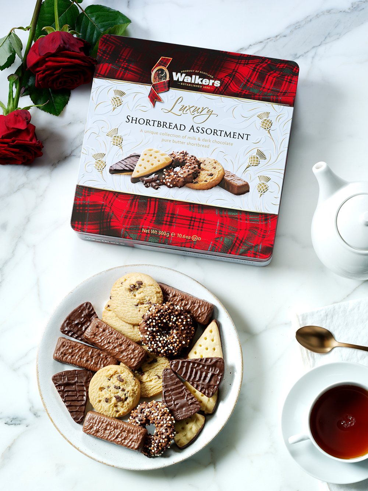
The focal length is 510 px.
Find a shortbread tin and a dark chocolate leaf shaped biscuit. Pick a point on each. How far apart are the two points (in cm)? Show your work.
Shortbread tin: pixel (185, 151), depth: about 55.8 cm
Dark chocolate leaf shaped biscuit: pixel (201, 373), depth: about 52.4 cm
Difference in the image plane: about 23.3 cm
Depth difference = 55.8 - 52.4 = 3.4 cm
Distance = sqrt(difference in the image plane^2 + depth difference^2) = sqrt(23.3^2 + 3.4^2) = 23.5 cm
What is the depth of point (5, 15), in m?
0.61
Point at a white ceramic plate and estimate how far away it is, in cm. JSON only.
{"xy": [98, 302], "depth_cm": 56.2}
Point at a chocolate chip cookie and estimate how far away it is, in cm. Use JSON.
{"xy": [134, 296], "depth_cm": 54.4}
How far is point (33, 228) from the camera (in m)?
0.60
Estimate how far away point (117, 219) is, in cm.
55.7
